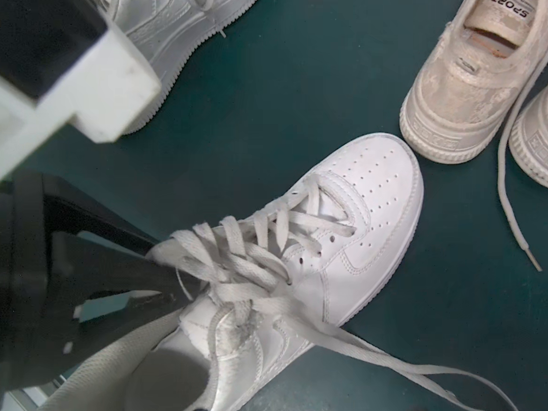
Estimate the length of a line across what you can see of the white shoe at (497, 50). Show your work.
Physical size ≈ 6.9 cm
Edge pixels: (455, 17), (531, 77)
Apparent size = √((531 − 455)² + (77 − 17)²) = 97 px
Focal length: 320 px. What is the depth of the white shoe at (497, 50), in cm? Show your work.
Depth = focal length × physical size / apparent size = 320 × 6.9 / 97 = 22.8 cm
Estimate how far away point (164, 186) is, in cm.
30.8
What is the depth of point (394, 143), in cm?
24.2
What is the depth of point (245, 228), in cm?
19.9
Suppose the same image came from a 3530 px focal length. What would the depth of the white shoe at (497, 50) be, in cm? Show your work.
Depth = focal length × physical size / apparent size = 3530 × 6.9 / 97 = 251.1 cm
